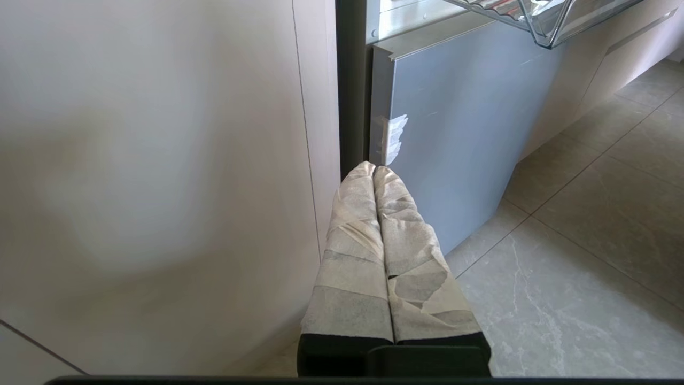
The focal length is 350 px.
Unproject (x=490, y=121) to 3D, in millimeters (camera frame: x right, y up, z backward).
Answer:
(341, 165, -799)

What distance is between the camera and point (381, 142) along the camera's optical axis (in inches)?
23.52

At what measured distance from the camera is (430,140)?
2.224ft

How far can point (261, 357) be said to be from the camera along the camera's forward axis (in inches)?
36.65

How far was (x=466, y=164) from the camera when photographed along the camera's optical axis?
2.777ft

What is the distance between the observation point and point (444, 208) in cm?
91.7

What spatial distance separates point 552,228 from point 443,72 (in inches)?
38.15

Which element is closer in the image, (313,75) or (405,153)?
(313,75)

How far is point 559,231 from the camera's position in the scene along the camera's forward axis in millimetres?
1262

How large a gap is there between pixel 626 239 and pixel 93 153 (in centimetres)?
154.0

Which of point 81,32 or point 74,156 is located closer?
point 81,32

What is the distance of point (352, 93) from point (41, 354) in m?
0.602

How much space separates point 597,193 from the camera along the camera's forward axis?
139.0 centimetres

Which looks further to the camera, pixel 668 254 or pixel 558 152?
pixel 558 152

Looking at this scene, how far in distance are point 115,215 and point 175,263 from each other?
0.138m

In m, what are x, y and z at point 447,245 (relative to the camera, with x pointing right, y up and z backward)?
(0.337, -0.160, -1.105)

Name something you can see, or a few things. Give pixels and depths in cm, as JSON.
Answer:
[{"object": "floor tiles", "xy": [576, 256], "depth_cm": 118.1}, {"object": "cupboard", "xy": [160, 160], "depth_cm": 44.7}]

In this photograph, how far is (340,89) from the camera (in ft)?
2.022
